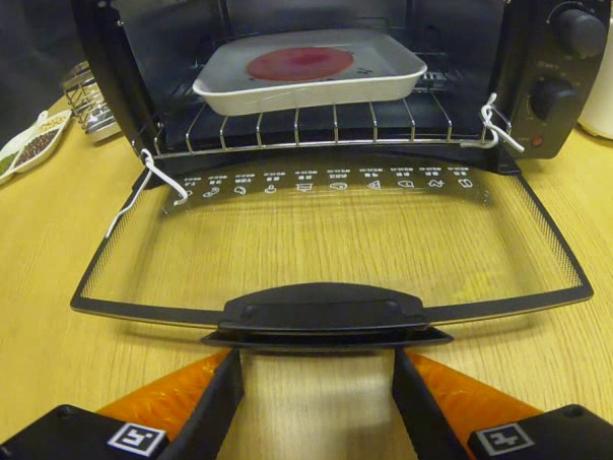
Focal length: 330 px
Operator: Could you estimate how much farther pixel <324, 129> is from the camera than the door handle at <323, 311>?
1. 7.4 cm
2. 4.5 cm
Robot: 1
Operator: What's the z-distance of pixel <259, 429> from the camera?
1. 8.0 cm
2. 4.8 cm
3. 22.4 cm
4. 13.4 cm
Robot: 4
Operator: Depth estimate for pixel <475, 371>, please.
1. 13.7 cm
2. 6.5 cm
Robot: 1
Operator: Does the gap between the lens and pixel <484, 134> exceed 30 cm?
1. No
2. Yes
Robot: 1
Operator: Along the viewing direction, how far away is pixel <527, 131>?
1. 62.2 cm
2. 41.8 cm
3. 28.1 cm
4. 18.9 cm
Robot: 4
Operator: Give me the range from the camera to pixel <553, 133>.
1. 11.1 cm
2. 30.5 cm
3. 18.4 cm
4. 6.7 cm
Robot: 3
